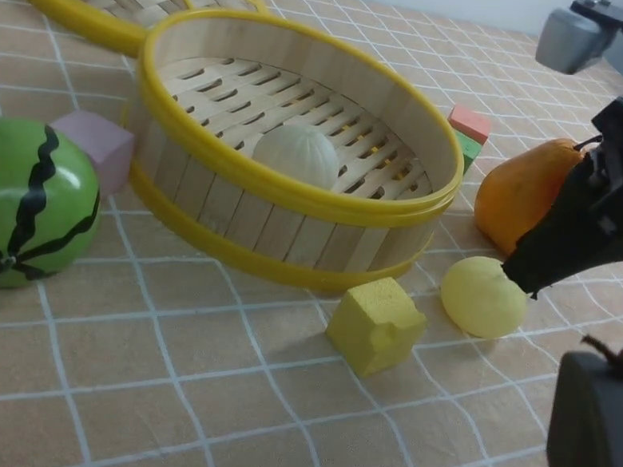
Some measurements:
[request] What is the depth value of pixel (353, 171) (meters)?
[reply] Its depth is about 0.497 meters.
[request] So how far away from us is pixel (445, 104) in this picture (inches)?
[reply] Somewhere near 28.6 inches.
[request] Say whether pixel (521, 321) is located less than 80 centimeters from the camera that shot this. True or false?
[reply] True
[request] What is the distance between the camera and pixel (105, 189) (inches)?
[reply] 16.1 inches or so.
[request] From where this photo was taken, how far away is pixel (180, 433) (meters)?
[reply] About 0.313 meters from the camera.
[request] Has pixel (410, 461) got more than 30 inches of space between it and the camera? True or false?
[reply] False
